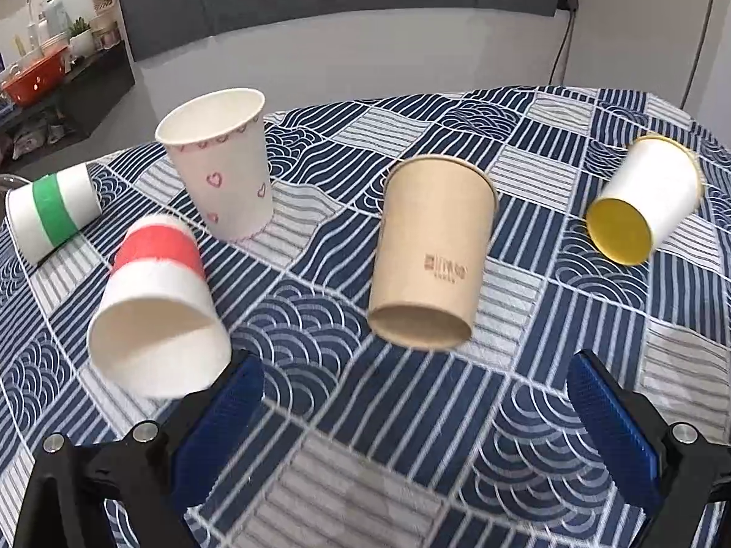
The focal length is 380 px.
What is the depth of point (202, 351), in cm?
17.1
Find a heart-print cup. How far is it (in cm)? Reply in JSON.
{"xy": [212, 137], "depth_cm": 17.8}
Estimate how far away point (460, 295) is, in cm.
16.3
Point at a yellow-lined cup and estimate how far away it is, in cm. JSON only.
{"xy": [657, 187], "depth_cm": 21.2}
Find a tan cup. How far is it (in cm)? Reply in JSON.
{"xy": [439, 201], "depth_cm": 18.4}
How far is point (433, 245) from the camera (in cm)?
17.0
